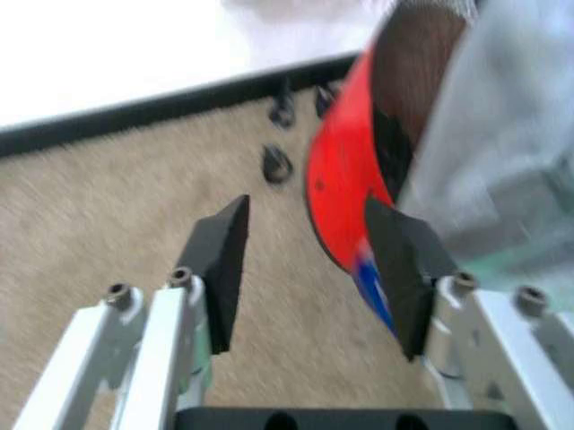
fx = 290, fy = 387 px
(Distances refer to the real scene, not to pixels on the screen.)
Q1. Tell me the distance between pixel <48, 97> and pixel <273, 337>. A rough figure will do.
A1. approximately 0.44m

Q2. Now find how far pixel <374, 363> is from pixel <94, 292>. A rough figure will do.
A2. approximately 0.42m

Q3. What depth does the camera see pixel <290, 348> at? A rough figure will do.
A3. approximately 0.42m

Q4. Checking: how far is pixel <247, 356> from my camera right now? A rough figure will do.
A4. approximately 0.42m

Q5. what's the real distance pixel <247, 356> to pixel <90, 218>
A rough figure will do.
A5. approximately 0.30m

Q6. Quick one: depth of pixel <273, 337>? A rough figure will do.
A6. approximately 0.43m

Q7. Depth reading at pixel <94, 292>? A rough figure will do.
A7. approximately 0.43m

